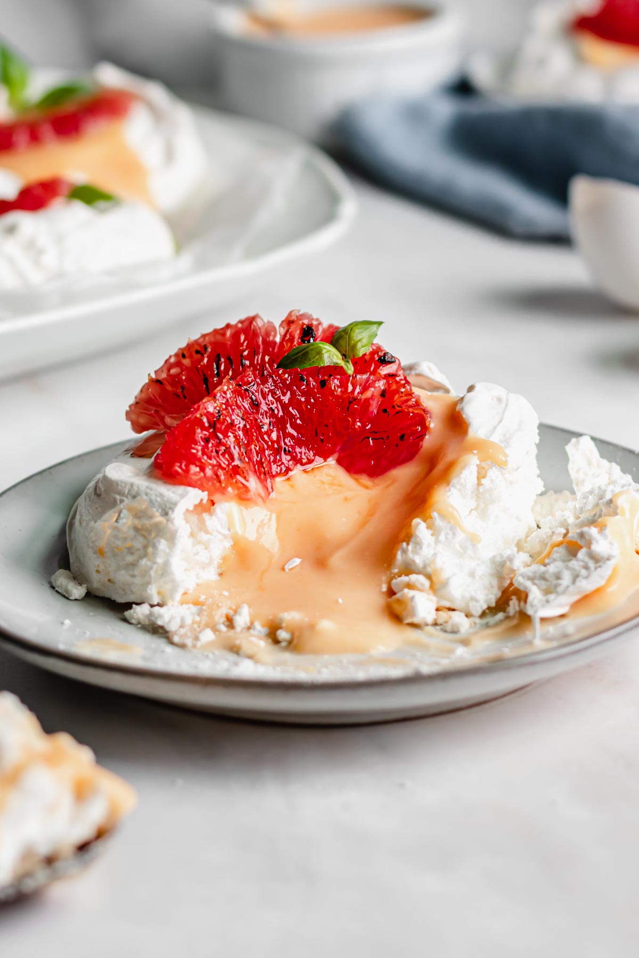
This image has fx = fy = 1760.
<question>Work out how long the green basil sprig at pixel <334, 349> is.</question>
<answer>approximately 3.0 cm</answer>
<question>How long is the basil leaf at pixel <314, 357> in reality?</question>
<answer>approximately 1.8 cm</answer>
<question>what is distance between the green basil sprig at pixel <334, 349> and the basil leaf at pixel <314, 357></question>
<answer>approximately 0.9 cm</answer>
